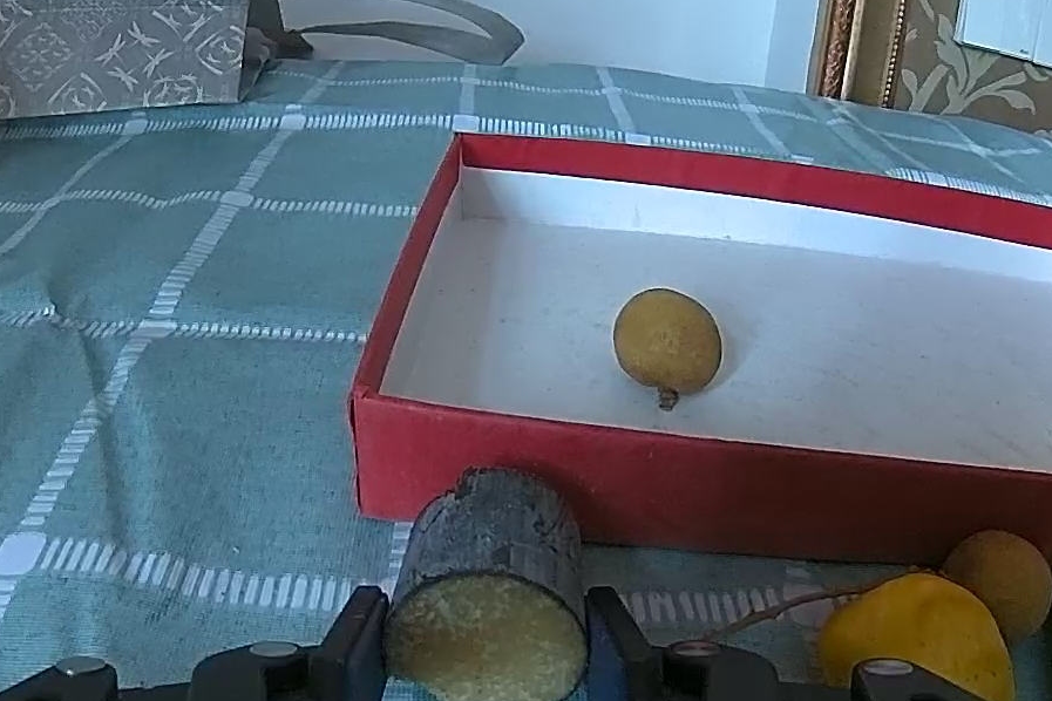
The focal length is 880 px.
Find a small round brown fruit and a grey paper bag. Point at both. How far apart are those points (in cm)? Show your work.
Small round brown fruit: pixel (665, 334), depth: about 23.2 cm
Grey paper bag: pixel (79, 6), depth: about 41.8 cm
Offset in the image plane: about 34.2 cm
Depth offset = 41.8 - 23.2 = 18.6 cm
Straight-line distance = sqrt(offset in the image plane^2 + depth offset^2) = sqrt(34.2^2 + 18.6^2) = 38.9 cm
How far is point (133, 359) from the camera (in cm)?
24.9
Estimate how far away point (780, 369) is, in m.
0.26
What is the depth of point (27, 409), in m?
0.23
